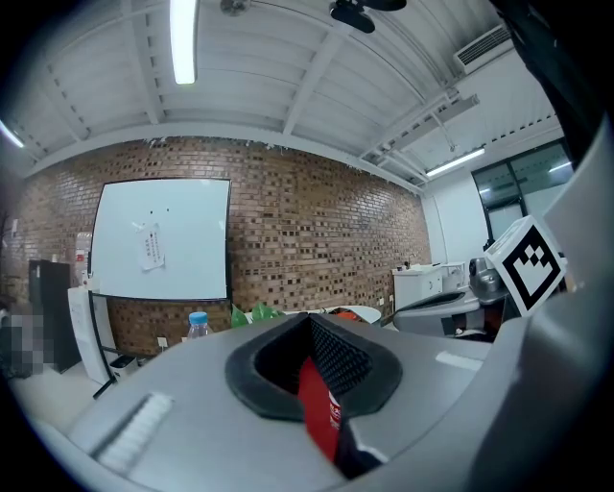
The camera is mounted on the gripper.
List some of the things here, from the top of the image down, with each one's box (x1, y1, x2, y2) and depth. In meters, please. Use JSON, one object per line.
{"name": "white cabinet", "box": [392, 265, 442, 310], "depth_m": 1.862}
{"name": "green plastic bag", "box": [231, 305, 249, 328], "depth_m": 0.319}
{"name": "clear bottle blue cap", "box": [189, 311, 208, 325], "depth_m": 0.200}

